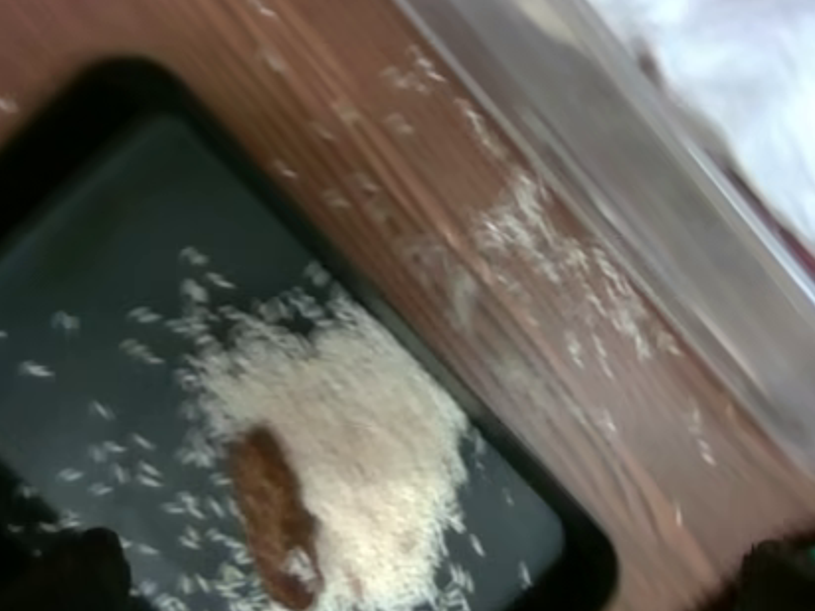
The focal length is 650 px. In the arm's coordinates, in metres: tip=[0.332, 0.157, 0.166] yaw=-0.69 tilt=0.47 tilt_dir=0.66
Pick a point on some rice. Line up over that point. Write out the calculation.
Rice: pixel (347, 426)
Where the gripper would land: (391, 420)
Gap right in the picture ~ -0.017 m
Gap up in the picture ~ -0.003 m
Picture right, in the arm's axes = (cos(yaw), sin(yaw)) = (cos(-0.69), sin(-0.69)) = (0.771, -0.637)
Picture up, in the arm's axes = (-sin(yaw), cos(yaw)) = (0.637, 0.771)
Move = gap right * picture right + gap up * picture up = -0.017 * (0.771, -0.637) + (-0.003) * (0.637, 0.771) = (-0.015, 0.009) m
Goal = tip + move = (0.332, 0.157) + (-0.015, 0.009) = (0.317, 0.166) m
Distance to move = sqrt((-0.015)**2 + 0.009**2) = 0.017 m
Already lined up (within 0.02 m)? 0.017 < 0.02, so yes
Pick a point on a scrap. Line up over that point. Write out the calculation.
Scrap: pixel (277, 519)
Where the gripper would land: (391, 420)
Gap right in the picture ~ -0.046 m
Gap up in the picture ~ -0.040 m
Picture right, in the arm's axes = (cos(yaw), sin(yaw)) = (cos(-0.69), sin(-0.69)) = (0.771, -0.637)
Picture up, in the arm's axes = (-sin(yaw), cos(yaw)) = (0.637, 0.771)
Move = gap right * picture right + gap up * picture up = -0.046 * (0.771, -0.637) + (-0.040) * (0.637, 0.771) = (-0.061, -0.002) m
Goal = tip + move = (0.332, 0.157) + (-0.061, -0.002) = (0.271, 0.155) m
Distance to move = sqrt((-0.061)**2 + (-0.002)**2) = 0.061 m
Already lined up (within 0.02 m)? 0.061 >= 0.02, so no
